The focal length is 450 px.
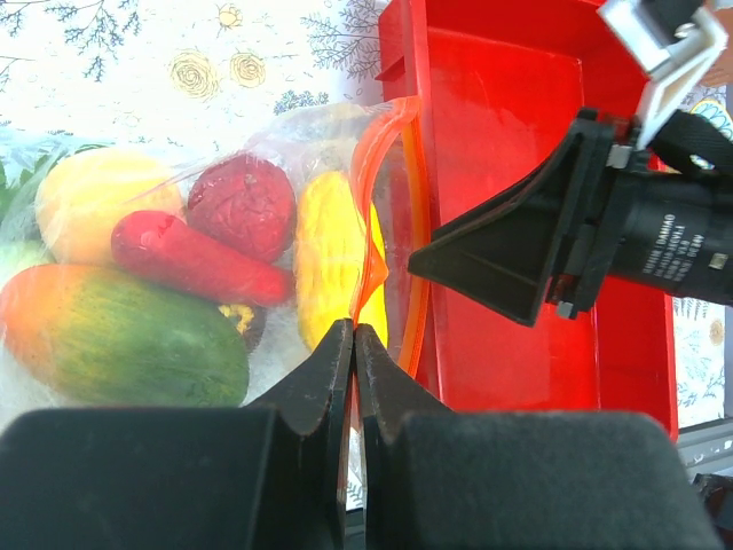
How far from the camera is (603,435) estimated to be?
1.23 inches

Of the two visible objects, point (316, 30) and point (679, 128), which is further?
point (316, 30)

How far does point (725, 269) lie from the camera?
194mm

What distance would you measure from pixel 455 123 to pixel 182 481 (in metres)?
0.426

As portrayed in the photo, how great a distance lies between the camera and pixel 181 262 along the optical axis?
22.9 centimetres

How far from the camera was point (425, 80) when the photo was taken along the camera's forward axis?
310 mm

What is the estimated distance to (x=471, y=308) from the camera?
0.421 m

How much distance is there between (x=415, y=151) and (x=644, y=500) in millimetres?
304

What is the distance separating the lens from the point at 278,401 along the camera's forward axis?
0.081 metres

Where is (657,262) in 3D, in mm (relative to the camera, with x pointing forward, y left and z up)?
(205, -138, 8)

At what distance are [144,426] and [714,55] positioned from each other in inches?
8.89

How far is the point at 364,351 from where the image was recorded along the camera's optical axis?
0.113m

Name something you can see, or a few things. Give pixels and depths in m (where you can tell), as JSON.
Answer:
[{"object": "corn", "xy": [331, 258]}, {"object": "orange-red zipper", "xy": [418, 183], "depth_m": 0.313}, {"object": "green-orange fruit", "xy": [115, 337], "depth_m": 0.220}, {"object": "red chili", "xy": [190, 258], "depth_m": 0.230}]

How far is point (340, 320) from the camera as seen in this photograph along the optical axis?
143mm

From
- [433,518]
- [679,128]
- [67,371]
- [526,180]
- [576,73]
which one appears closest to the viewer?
[433,518]

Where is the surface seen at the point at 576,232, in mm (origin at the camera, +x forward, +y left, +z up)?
(207, -101, 22)

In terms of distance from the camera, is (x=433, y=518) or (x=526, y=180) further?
(x=526, y=180)

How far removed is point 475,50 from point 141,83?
298mm
